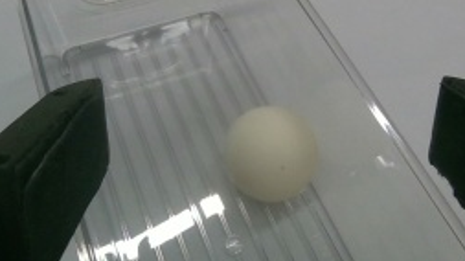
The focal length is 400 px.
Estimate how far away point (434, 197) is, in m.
0.20
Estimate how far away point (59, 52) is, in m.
0.21
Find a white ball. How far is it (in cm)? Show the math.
Position in the image: (272, 153)
Edges: (272, 107), (272, 201)
Size in the image = 201 − 107 = 94 px
Real size ≈ 3.9 cm
Depth = focal length × real size / size in the image = 400 × 3.9 / 94 = 16.6 cm
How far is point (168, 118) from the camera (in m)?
0.20
